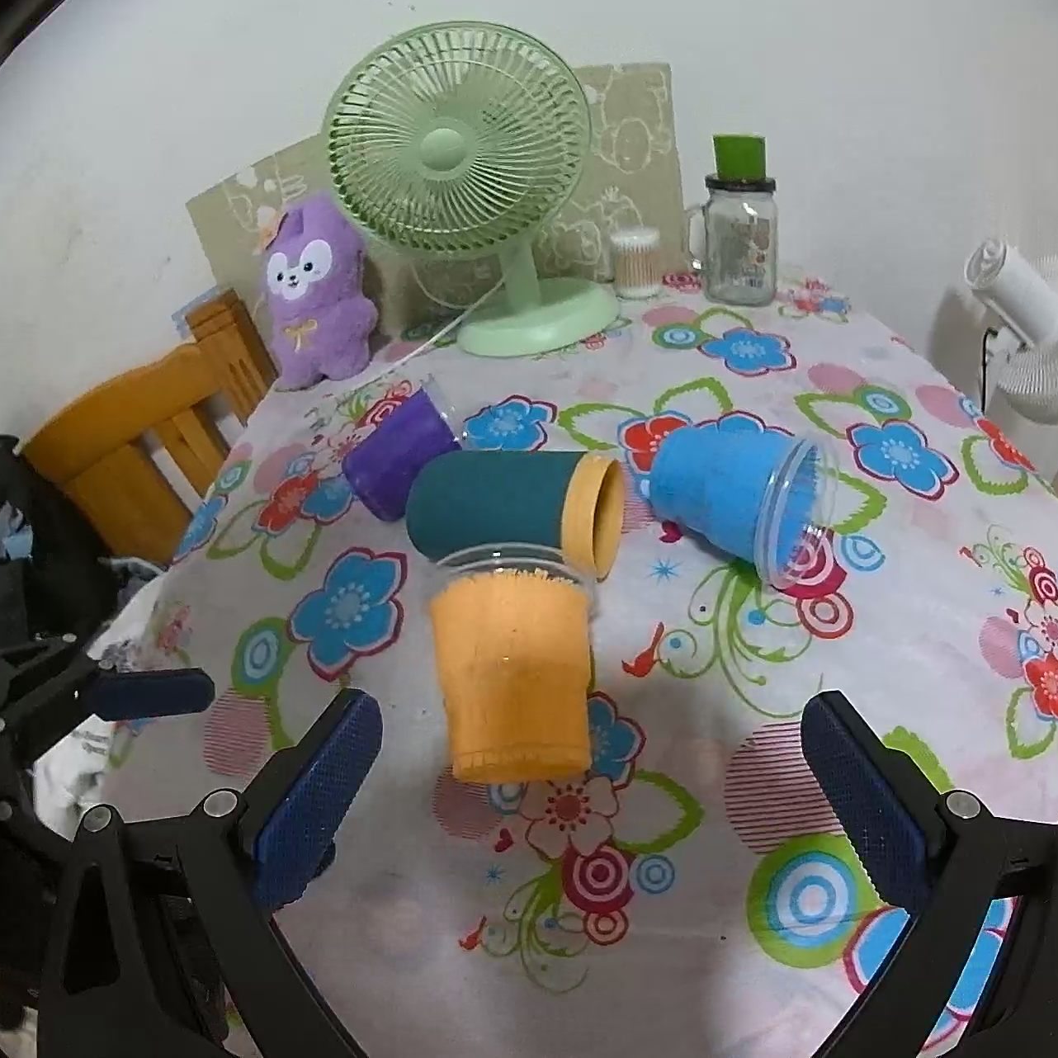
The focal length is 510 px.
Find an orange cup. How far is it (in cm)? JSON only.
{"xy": [509, 609], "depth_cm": 18.1}
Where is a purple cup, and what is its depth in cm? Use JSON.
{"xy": [422, 430], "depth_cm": 28.6}
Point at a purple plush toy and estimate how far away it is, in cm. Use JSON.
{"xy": [321, 310], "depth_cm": 44.6}
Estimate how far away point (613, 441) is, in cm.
34.5
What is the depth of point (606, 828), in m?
0.183
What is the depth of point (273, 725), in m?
0.230
